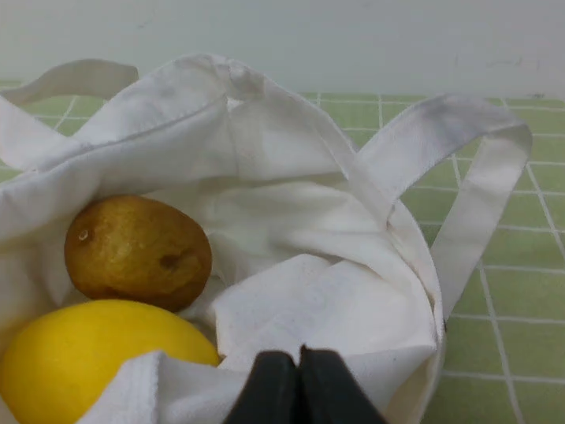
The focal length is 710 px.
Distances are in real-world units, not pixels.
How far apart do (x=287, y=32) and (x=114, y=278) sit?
34.7 cm

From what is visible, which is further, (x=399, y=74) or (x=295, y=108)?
(x=399, y=74)

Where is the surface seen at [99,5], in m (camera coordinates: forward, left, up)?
(0.567, 0.146, 0.165)

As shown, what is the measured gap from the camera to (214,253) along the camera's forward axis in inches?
13.50

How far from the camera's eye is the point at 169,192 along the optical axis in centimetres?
31.6

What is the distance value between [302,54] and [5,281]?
38.0 cm

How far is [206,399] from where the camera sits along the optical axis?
211 mm

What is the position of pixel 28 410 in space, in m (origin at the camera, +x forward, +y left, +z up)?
(0.248, 0.089, -0.070)

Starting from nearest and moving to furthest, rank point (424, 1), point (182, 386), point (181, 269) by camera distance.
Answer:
point (182, 386)
point (181, 269)
point (424, 1)

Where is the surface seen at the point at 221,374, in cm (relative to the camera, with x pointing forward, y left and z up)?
(22.6, 1.9, -5.2)

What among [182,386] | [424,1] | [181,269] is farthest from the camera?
[424,1]

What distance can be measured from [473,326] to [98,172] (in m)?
0.206

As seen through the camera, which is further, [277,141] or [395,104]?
[395,104]

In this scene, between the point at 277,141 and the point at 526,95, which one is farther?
the point at 526,95

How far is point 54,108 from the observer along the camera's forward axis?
549mm

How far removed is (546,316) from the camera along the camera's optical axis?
0.380 metres

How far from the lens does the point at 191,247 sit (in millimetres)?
307

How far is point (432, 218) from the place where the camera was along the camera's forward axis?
1.490ft

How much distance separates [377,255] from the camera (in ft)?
1.014

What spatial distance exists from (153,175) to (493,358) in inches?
7.34

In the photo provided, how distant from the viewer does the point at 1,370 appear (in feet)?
0.858

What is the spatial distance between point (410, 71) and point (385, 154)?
1.000ft

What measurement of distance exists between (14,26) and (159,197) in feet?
1.140
